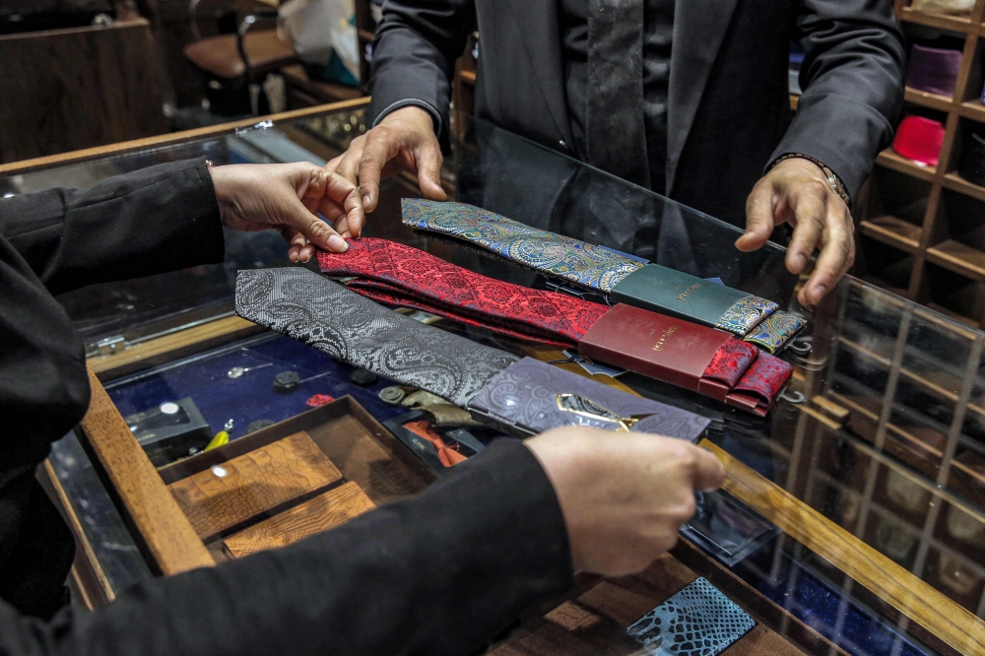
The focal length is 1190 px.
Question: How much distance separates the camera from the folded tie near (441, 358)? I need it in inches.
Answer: About 31.7 in.

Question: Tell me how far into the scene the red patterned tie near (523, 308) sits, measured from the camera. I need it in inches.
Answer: I'd say 33.9 in.

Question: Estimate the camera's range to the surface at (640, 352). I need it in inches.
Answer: It's 31.4 in away.

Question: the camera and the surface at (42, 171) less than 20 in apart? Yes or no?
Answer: No

